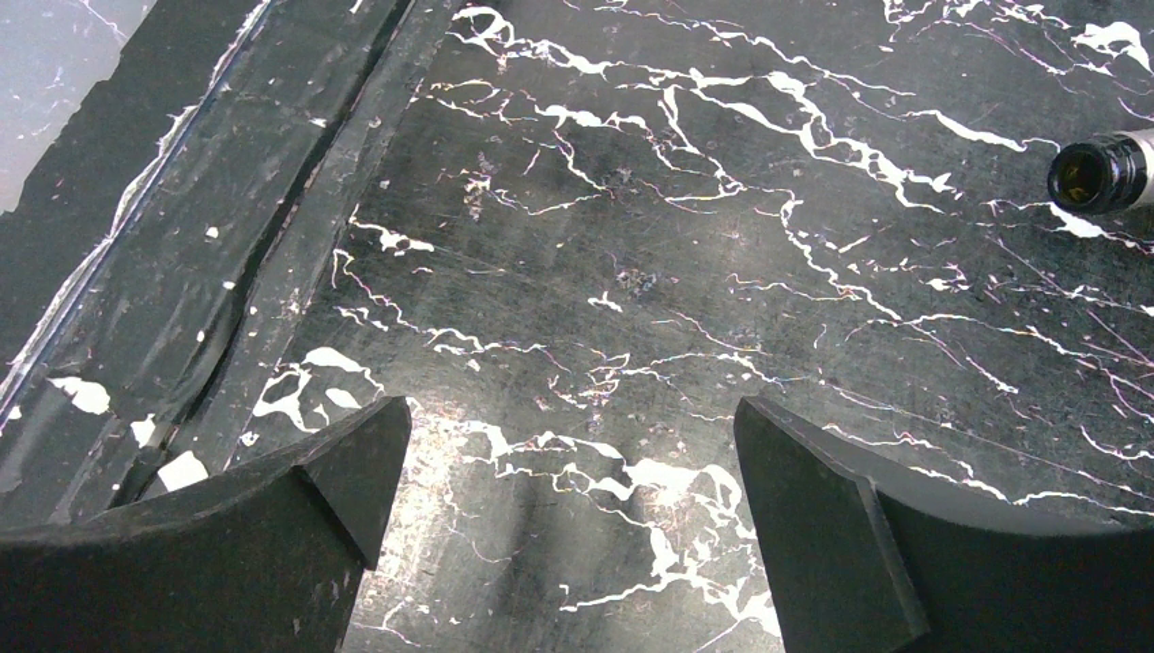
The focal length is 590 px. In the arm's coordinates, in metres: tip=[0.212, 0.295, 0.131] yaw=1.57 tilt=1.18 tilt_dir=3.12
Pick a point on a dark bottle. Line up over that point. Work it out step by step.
Dark bottle: pixel (1100, 169)
Going straight down, the gripper lands at: (557, 454)
Gap right in the image ≈ 0.188 m
Gap up in the image ≈ 0.088 m
Image right, in the arm's axes = (cos(yaw), sin(yaw)) = (cos(1.57), sin(1.57)) = (0.001, 1.000)
Image up, in the arm's axes = (-sin(yaw), cos(yaw)) = (-1.000, 0.001)
Move = gap right × image right + gap up × image up = 0.188 × (0.001, 1.000) + 0.088 × (-1.000, 0.001) = (-0.088, 0.188) m
Goal = tip + move = (0.212, 0.295) + (-0.088, 0.188) = (0.124, 0.483) m
Distance to move = √((-0.088)² + 0.188²) = 0.208 m
Lined up to begin with (within 0.02 m)? 0.208 ≥ 0.02, so no
